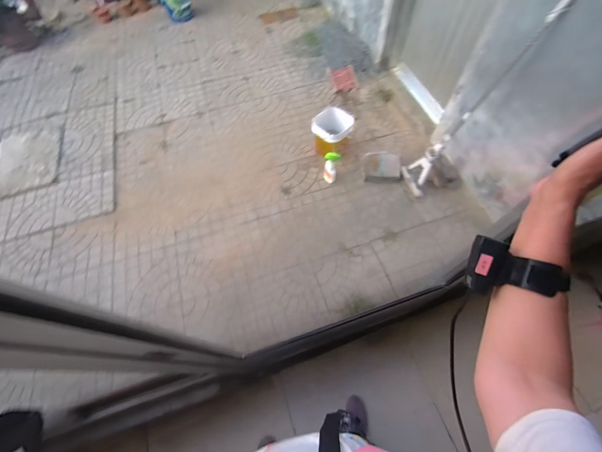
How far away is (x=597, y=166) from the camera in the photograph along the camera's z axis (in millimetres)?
290

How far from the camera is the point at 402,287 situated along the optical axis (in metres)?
1.62

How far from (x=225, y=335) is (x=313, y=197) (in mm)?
1027

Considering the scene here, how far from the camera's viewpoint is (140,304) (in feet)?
5.36

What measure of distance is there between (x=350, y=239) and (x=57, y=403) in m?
1.79

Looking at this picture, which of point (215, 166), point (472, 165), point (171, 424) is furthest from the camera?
point (215, 166)

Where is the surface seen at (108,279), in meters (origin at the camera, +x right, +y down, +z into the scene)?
(-1.191, 0.334, 1.708)

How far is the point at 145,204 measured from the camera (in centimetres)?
197.0

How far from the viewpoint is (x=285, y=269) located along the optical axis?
5.560 ft

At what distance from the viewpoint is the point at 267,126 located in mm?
2324

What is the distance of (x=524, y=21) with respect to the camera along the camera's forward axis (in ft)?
4.06

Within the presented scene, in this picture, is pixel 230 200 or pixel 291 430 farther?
pixel 230 200

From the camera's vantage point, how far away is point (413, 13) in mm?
2101

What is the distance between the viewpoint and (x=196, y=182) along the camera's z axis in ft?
6.81

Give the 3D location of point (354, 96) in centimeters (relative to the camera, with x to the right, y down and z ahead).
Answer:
(44.9, -107.6, 229.5)

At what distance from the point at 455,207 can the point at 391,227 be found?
417mm

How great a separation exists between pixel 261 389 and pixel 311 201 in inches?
44.87

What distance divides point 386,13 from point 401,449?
109.86 inches

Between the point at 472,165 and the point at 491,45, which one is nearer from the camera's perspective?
the point at 491,45

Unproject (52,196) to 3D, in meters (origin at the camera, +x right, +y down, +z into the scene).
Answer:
(-1.803, -0.212, 1.997)

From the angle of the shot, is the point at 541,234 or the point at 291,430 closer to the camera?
the point at 541,234

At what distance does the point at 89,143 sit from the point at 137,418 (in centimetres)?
223.6

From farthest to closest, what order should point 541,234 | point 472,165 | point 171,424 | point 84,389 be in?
1. point 472,165
2. point 84,389
3. point 171,424
4. point 541,234
